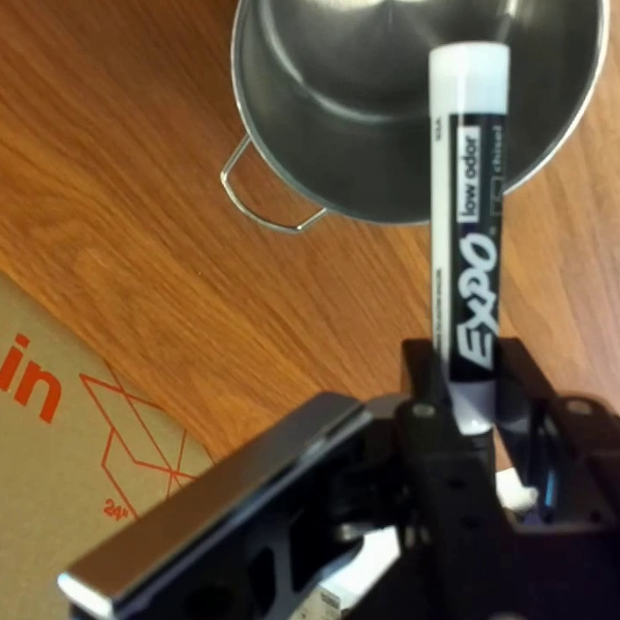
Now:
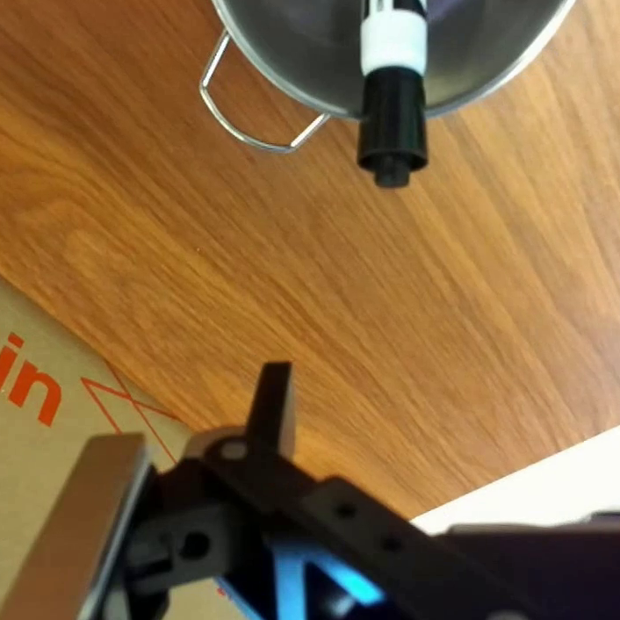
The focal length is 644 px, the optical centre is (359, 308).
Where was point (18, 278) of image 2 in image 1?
[27, 283]
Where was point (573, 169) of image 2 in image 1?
[554, 234]
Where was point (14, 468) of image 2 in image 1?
[17, 466]
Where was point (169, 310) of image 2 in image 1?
[166, 321]
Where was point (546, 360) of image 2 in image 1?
hidden
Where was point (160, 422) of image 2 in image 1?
[148, 413]
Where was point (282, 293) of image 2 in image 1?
[274, 316]
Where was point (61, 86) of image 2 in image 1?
[84, 123]
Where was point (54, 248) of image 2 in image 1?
[64, 261]
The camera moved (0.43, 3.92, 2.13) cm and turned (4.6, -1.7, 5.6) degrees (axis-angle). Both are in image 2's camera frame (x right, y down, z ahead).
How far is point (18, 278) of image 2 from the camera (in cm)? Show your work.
Match in image 1: (27, 283)
Lens distortion: small
With the camera's turn undone = (27, 283) rotated by (-4.6, 1.7, -5.6) degrees = (52, 366)
Parallax in y = 366 - 278 = 88 px
Pixels from centre = 366 - 308 = 58 px
Depth = (focal length · move down - pixels from centre · move ahead) / parallax = (644 · 3.92 - 58 · 2.13) / 88 = (2524.48 - 123.54) / 88 = 2400.94 / 88 = 27.3 cm
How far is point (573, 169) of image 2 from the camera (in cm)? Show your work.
Match in image 1: (554, 234)
Lens distortion: small
With the camera's turn undone = (554, 234) rotated by (-4.6, 1.7, -5.6) degrees = (568, 266)
Parallax in y = 266 - 169 = 97 px
Pixels from centre = 266 - 308 = -42 px
Depth = (focal length · move down - pixels from centre · move ahead) / parallax = (644 · 3.92 - (-42) · 2.13) / 97 = (2524.48 - (-89.46)) / 97 = 2613.94 / 97 = 26.9 cm
